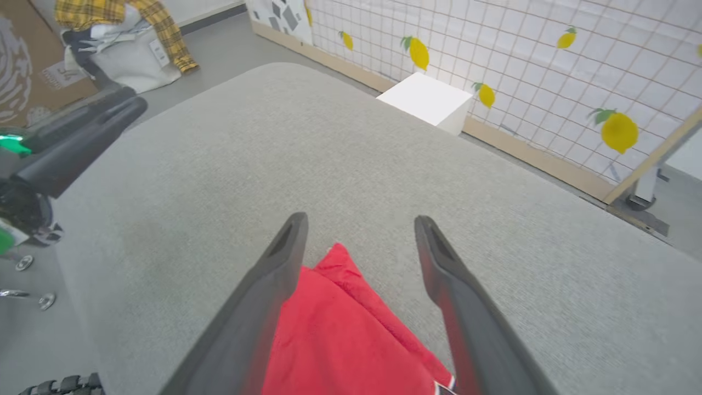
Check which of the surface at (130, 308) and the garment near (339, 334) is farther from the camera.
surface at (130, 308)
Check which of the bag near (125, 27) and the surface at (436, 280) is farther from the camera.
bag near (125, 27)
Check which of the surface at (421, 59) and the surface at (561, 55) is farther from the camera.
surface at (421, 59)
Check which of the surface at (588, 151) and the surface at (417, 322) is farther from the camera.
surface at (588, 151)
